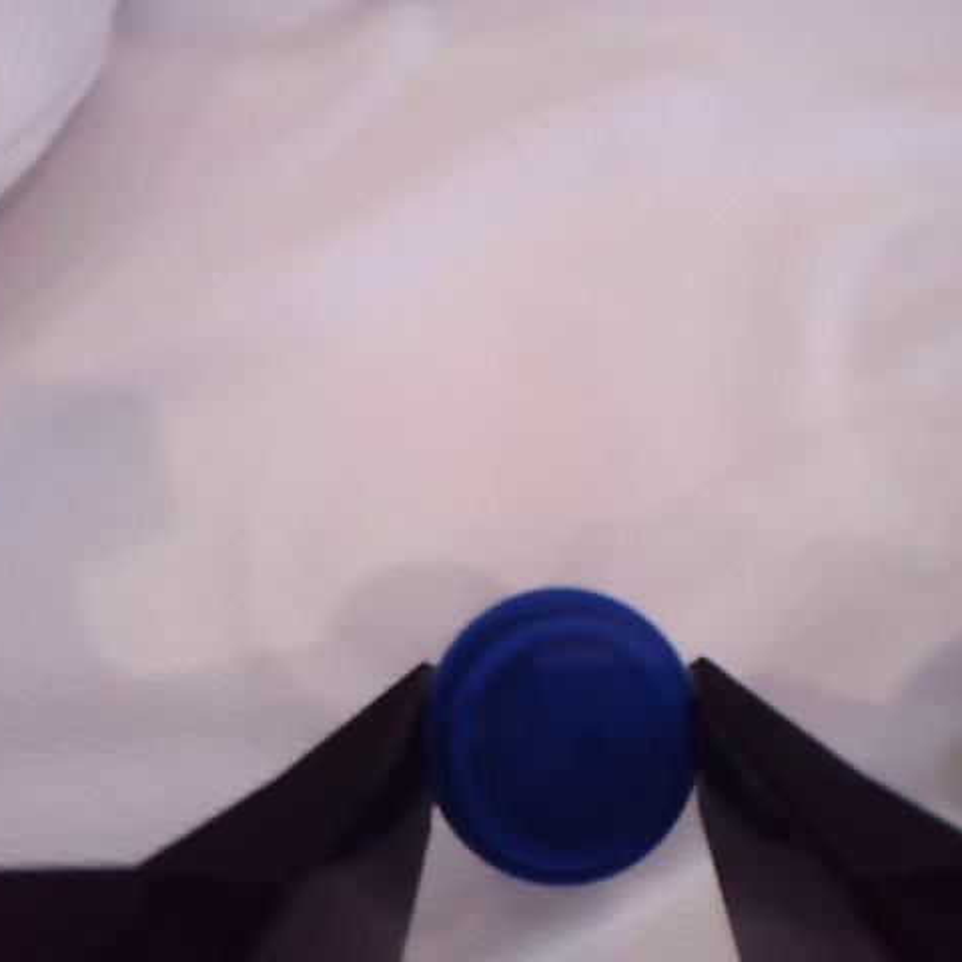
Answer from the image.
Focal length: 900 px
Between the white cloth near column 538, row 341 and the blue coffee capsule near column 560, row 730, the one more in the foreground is the blue coffee capsule.
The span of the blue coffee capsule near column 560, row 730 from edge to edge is 3.2 centimetres.
